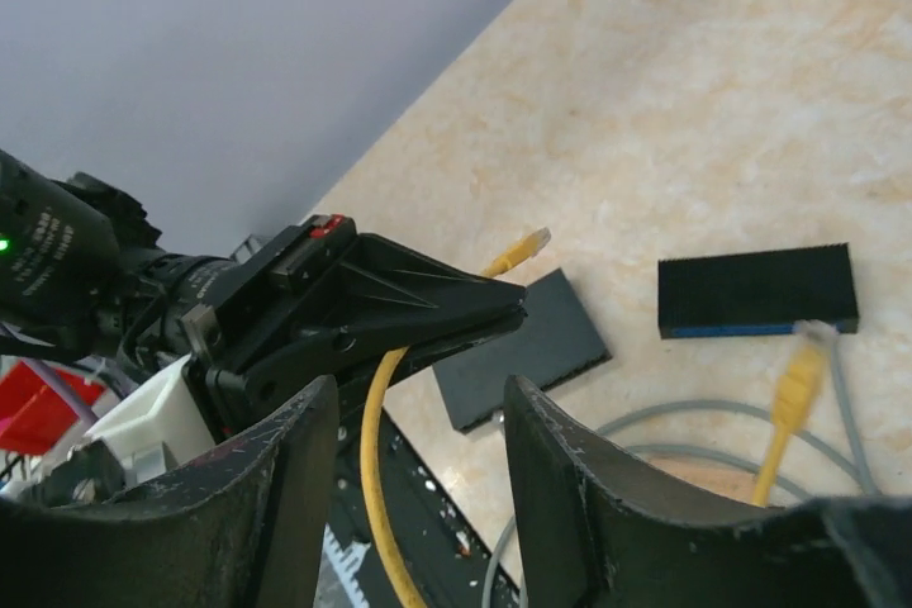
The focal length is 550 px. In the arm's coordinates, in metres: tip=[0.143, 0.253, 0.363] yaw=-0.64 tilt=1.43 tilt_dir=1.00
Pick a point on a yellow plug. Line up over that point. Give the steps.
Yellow plug: pixel (803, 379)
Where the gripper would land: (636, 548)
Offset right in the image ≈ 0.143 m
Offset up in the image ≈ 0.105 m
Image right, in the arm's axes = (cos(yaw), sin(yaw)) = (cos(-0.64), sin(-0.64)) = (0.802, -0.597)
Image up, in the arm's axes = (-sin(yaw), cos(yaw)) = (0.597, 0.802)
Move = offset right × image right + offset up × image up = 0.143 × (0.802, -0.597) + 0.105 × (0.597, 0.802) = (0.177, -0.001) m
Target = tip + move = (0.143, 0.253) + (0.177, -0.001) = (0.320, 0.252) m
Length of the move = √(0.177² + (-0.001)²) = 0.177 m
Lined up already (within 0.02 m)? 0.177 ≥ 0.02, so no
